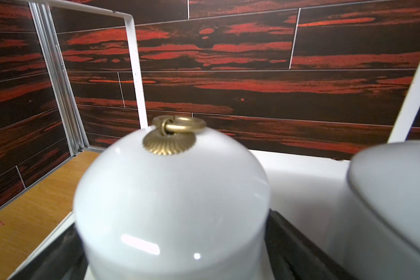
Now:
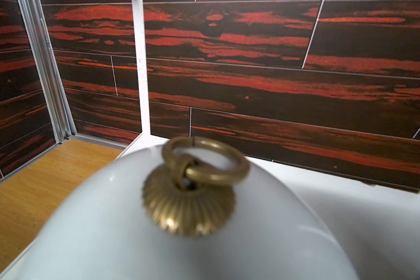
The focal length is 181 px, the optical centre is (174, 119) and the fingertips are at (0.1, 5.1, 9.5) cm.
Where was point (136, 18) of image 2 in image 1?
[130, 39]
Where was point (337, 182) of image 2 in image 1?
[311, 161]
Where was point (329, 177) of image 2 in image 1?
[305, 157]
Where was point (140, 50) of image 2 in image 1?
[135, 65]
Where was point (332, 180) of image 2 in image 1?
[307, 159]
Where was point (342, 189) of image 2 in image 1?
[314, 164]
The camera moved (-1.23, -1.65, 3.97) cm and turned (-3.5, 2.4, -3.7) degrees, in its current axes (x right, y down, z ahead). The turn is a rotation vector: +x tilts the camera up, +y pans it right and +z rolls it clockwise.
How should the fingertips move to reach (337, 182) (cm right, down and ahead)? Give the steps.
Match in image 1: (311, 161)
Lens distortion: small
With the camera's turn undone = (311, 161) rotated by (3.5, -2.4, 3.7) degrees = (295, 157)
Disparity in x = 295 - 337 = -42 px
Pixels from centre = 295 - 174 = 121 px
Depth = (focal length × move right - pixels from centre × move ahead) / disparity = (181 × (-1.23) - 121 × 3.97) / (-42) = (-222.63 - 480.37) / (-42) = -703 / (-42) = 16.7 cm
Right of the camera ≈ 15.1 cm
Down from the camera ≈ 5.5 cm
Offset = (right, down, depth) - fingertips = (15.1, 5.5, 16.7) - (0.1, 5.1, 9.5) = (15.0, 0.4, 7.2) cm
If I closed now, would that point be between the fingertips? no
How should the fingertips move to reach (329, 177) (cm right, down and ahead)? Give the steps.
Match in image 1: (305, 157)
Lens distortion: small
With the camera's turn undone = (305, 157) rotated by (3.5, -2.4, 3.7) degrees = (290, 152)
Disparity in x = 290 - 329 = -39 px
Pixels from centre = 290 - 174 = 116 px
Depth = (focal length × move right - pixels from centre × move ahead) / disparity = (181 × (-1.23) - 116 × 3.97) / (-39) = (-222.63 - 460.52) / (-39) = -683.15 / (-39) = 17.5 cm
Right of the camera ≈ 15.0 cm
Down from the camera ≈ 5.2 cm
Offset = (right, down, depth) - fingertips = (15.0, 5.2, 17.5) - (0.1, 5.1, 9.5) = (14.9, 0.1, 8.0) cm
If I closed now, would that point be between the fingertips? no
